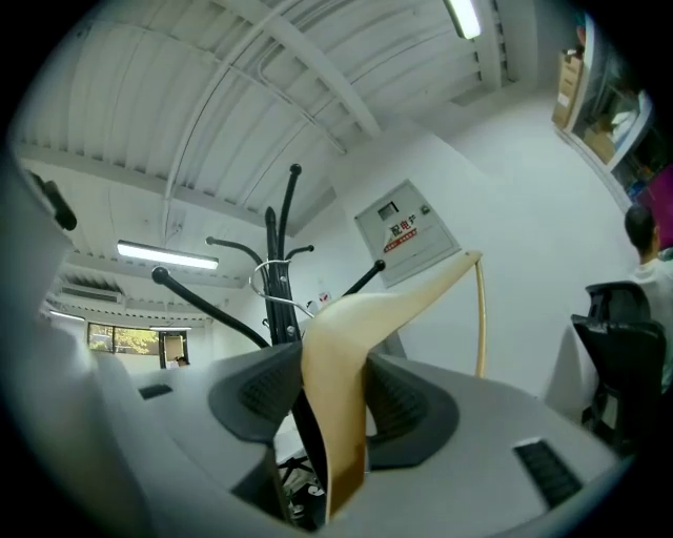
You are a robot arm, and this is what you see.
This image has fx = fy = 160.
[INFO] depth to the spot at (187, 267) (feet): 7.1
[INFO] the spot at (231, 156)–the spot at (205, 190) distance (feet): 1.6
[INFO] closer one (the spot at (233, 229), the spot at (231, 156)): spot at (231, 156)
